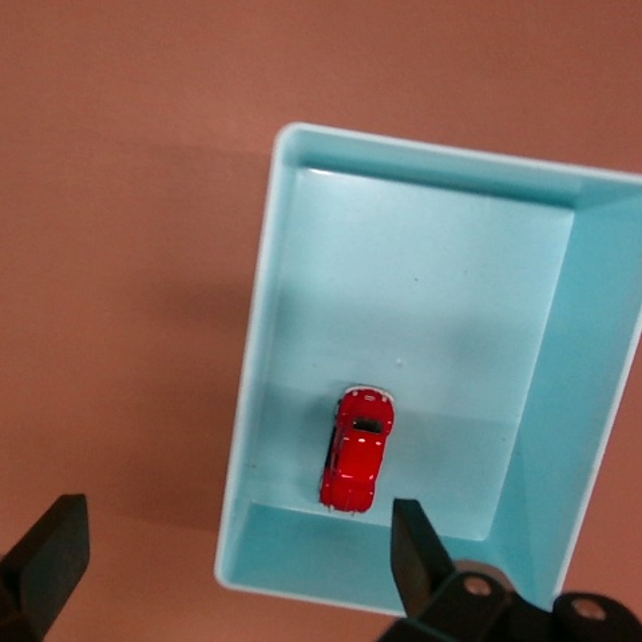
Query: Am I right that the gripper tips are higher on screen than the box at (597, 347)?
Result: No
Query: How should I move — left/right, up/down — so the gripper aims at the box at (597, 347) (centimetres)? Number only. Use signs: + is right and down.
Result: 23.1, -2.1
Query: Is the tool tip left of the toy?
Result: Yes
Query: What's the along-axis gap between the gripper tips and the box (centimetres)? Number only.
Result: 19.0
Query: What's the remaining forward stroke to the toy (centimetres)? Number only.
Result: 23.7
